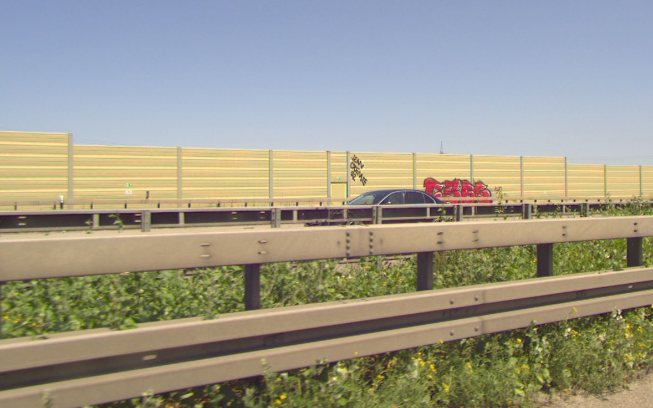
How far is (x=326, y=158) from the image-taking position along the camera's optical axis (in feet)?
104

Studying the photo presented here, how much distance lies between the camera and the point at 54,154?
24.5 metres

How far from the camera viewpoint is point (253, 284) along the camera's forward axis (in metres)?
4.24

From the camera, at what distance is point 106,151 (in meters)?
25.6

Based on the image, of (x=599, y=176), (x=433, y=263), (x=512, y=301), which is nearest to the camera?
(x=512, y=301)

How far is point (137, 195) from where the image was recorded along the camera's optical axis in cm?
2288

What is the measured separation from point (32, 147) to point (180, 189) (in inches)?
268

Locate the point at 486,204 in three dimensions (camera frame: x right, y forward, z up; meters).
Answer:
(2.30, 7.83, -0.01)

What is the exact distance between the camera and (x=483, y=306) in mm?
3829

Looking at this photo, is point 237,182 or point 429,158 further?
point 429,158

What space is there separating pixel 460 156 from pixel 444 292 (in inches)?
1367

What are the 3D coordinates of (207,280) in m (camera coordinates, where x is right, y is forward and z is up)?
(-0.82, 3.79, -0.50)

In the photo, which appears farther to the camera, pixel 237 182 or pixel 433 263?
pixel 237 182

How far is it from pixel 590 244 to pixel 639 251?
0.60 meters

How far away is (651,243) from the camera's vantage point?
646 centimetres

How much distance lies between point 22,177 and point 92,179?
284 centimetres

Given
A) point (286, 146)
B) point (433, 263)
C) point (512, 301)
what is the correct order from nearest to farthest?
point (512, 301) → point (433, 263) → point (286, 146)

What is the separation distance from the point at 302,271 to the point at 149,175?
2418 cm

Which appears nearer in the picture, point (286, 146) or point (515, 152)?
point (286, 146)

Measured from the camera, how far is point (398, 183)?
113ft

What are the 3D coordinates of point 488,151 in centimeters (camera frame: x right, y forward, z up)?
(1141, 3830, 356)

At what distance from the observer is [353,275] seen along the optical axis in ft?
15.5

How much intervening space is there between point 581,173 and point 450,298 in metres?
44.7
